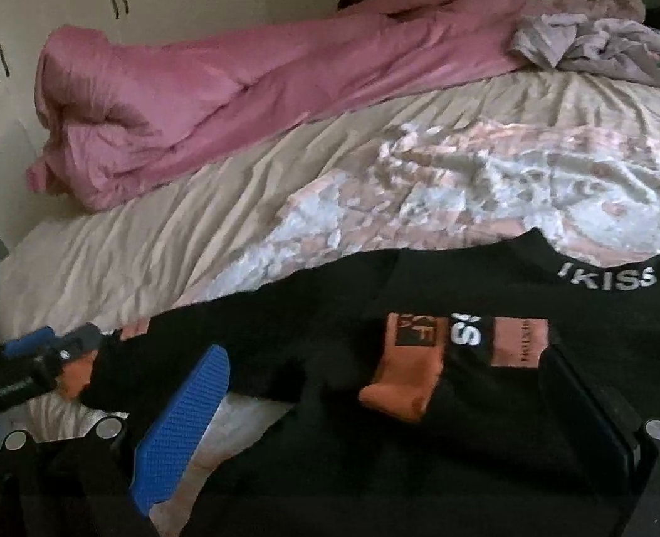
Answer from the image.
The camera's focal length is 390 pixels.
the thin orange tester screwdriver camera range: Not found.
crumpled lilac garment position in the image: 637,53
the surface at 577,158 distance from the surface at 454,315: 30.5 cm.
rolled pink duvet pixel: 261,91
